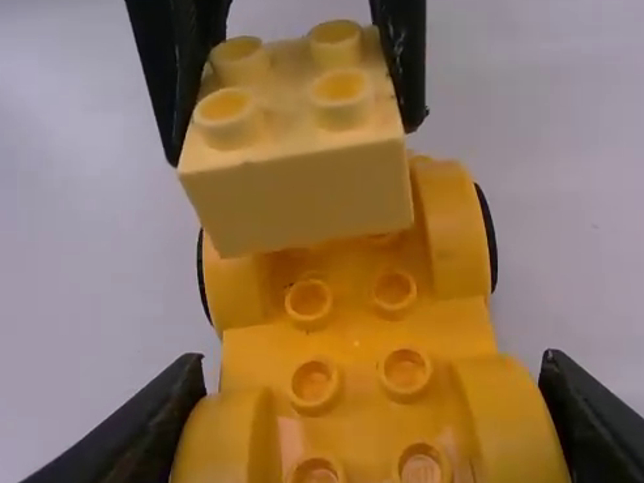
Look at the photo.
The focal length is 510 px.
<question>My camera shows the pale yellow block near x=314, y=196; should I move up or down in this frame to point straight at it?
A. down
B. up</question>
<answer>B</answer>
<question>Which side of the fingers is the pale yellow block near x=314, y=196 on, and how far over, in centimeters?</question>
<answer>left 1.0 centimetres</answer>
